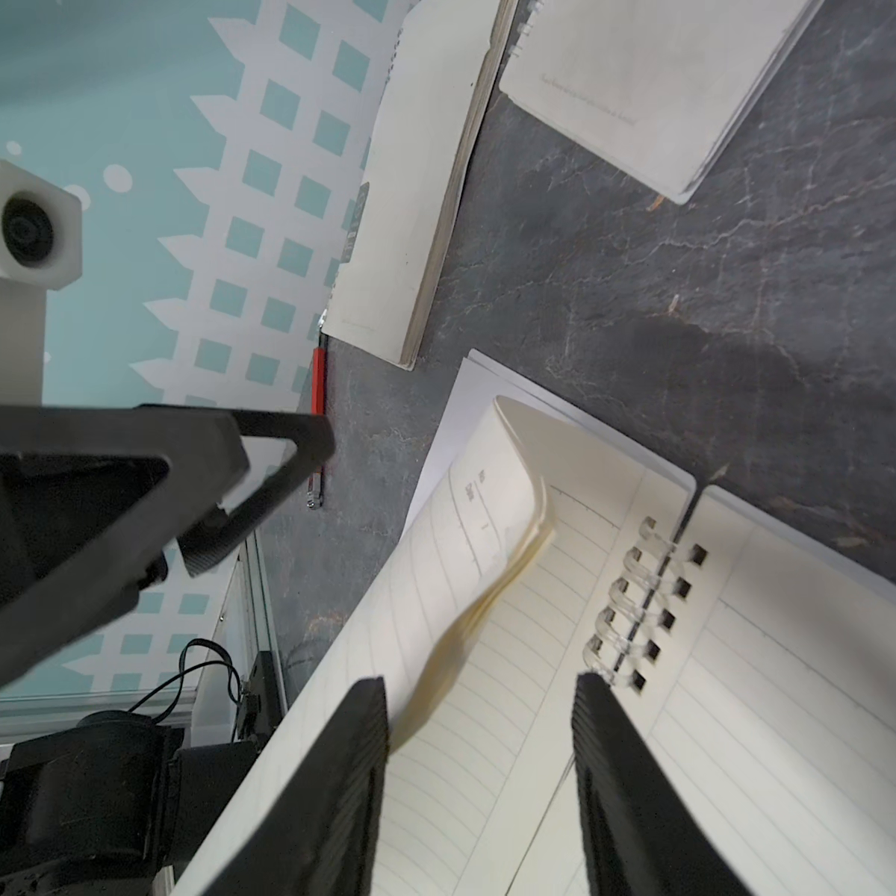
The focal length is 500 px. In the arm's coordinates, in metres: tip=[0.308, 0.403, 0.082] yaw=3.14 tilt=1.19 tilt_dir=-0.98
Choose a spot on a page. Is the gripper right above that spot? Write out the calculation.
Page: at (472, 779)
Where the gripper would land: (696, 710)
Gap right in the image ≈ -0.096 m
Gap up in the image ≈ -0.026 m
Image right, in the arm's axes = (cos(yaw), sin(yaw)) = (cos(3.14), sin(3.14)) = (-1.000, 0.002)
Image up, in the arm's axes = (-sin(yaw), cos(yaw)) = (-0.002, -1.000)
Move = gap right * image right + gap up * image up = -0.096 * (-1.000, 0.002) + (-0.026) * (-0.002, -1.000) = (0.096, 0.026) m
Target = tip + move = (0.308, 0.403) + (0.096, 0.026) = (0.404, 0.429) m
Distance to move = sqrt(0.096^2 + 0.026^2) = 0.099 m
Lined up (within 0.02 m)? 0.099 >= 0.02, so no
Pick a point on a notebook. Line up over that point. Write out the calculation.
Notebook: at (646, 79)
Where the gripper would land: (696, 710)
Gap right in the image ≈ 0.024 m, after correcting for the viewing angle (in raw pixels, the point is left of the landing spot)
Gap up in the image ≈ 0.200 m
Image right, in the arm's axes = (cos(yaw), sin(yaw)) = (cos(3.14), sin(3.14)) = (-1.000, 0.002)
Image up, in the arm's axes = (-sin(yaw), cos(yaw)) = (-0.002, -1.000)
Move = gap right * image right + gap up * image up = 0.024 * (-1.000, 0.002) + 0.200 * (-0.002, -1.000) = (-0.024, -0.200) m
Target = tip + move = (0.308, 0.403) + (-0.024, -0.200) = (0.284, 0.203) m
Distance to move = sqrt((-0.024)^2 + (-0.200)^2) = 0.201 m
Already lined up (within 0.02 m)? 0.201 >= 0.02, so no
